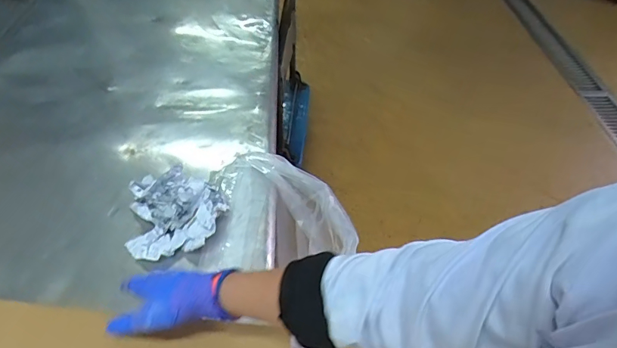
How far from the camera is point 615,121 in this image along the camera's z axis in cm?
227.0

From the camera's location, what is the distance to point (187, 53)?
3.452ft

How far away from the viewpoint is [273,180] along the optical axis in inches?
31.16

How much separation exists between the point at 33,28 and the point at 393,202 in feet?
4.501

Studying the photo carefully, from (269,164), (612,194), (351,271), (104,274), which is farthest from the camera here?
(269,164)

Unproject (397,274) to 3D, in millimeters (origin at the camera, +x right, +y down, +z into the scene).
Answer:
(75, 86, 364)

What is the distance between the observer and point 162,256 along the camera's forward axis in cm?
66.1

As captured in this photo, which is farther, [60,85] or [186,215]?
[60,85]

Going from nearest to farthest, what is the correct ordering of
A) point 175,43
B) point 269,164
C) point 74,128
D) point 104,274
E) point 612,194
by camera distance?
point 612,194, point 104,274, point 269,164, point 74,128, point 175,43

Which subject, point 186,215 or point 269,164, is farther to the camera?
point 269,164

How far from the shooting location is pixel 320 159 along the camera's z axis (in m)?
1.836

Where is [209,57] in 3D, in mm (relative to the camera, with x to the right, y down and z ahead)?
(-236, -278, 1024)

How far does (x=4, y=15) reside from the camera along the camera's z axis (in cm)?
160.7

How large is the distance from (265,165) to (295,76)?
1033mm

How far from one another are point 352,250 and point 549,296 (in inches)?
21.17

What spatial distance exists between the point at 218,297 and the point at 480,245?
273 mm

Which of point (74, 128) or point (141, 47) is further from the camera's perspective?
point (141, 47)

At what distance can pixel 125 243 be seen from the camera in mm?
685

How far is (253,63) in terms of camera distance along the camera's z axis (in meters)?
1.056

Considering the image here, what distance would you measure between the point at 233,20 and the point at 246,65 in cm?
19.0

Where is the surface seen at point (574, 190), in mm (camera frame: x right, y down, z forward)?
(1435, 88, 2311)

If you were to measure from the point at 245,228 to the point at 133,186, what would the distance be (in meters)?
0.197

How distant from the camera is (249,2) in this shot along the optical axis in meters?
1.241
